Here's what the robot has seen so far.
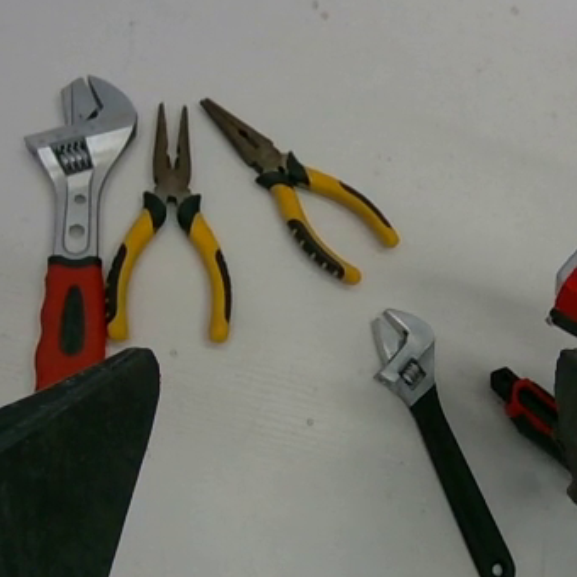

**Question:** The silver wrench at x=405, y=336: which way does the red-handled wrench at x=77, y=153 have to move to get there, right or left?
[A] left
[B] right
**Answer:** B

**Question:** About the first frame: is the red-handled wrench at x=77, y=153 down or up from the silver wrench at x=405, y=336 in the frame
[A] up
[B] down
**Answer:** A

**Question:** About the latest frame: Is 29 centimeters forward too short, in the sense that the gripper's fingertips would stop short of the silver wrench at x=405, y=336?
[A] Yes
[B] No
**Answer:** B

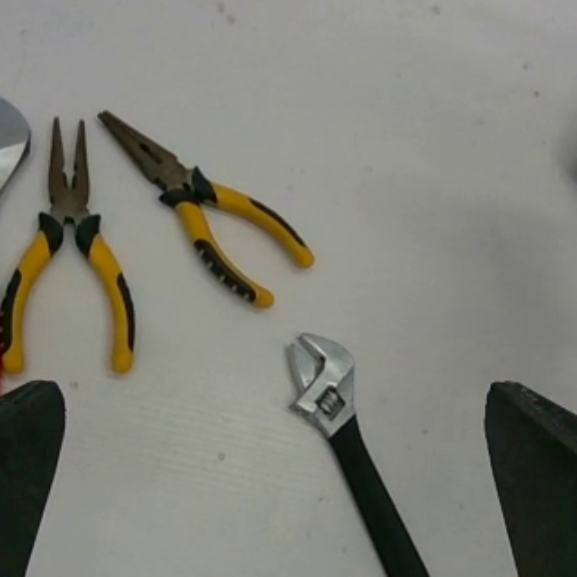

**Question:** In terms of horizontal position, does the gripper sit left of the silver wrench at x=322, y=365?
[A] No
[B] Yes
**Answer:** B

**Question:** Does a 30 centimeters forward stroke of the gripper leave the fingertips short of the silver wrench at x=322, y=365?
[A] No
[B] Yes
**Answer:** A

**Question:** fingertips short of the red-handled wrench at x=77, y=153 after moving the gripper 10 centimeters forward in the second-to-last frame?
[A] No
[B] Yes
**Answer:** B

